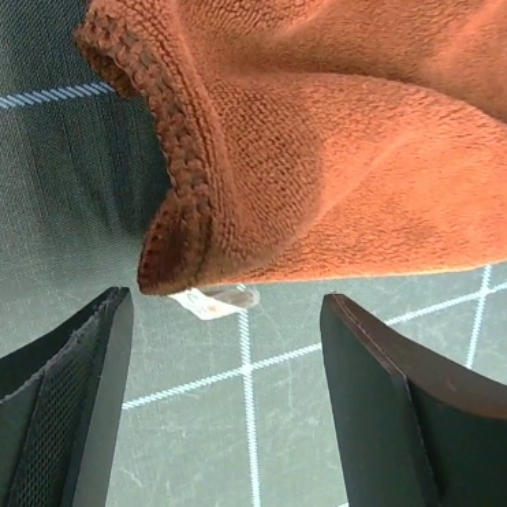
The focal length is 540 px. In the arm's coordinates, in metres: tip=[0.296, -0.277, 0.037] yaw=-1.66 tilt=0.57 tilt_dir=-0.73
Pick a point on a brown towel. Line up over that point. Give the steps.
Brown towel: at (387, 89)
Where the gripper would land: (213, 285)
Gap right in the picture ≈ 0.048 m
Gap up in the picture ≈ 0.055 m
Picture right, in the arm's axes = (cos(yaw), sin(yaw)) = (cos(-1.66), sin(-1.66)) = (-0.089, -0.996)
Picture up, in the arm's axes = (-sin(yaw), cos(yaw)) = (0.996, -0.089)
Move = gap right × picture right + gap up × picture up = 0.048 × (-0.089, -0.996) + 0.055 × (0.996, -0.089) = (0.051, -0.053) m
Target = tip + move = (0.296, -0.277) + (0.051, -0.053) = (0.347, -0.330) m
Length of the move = √(0.051² + (-0.053)²) = 0.074 m
Lined up to begin with (within 0.02 m)? 0.074 ≥ 0.02, so no
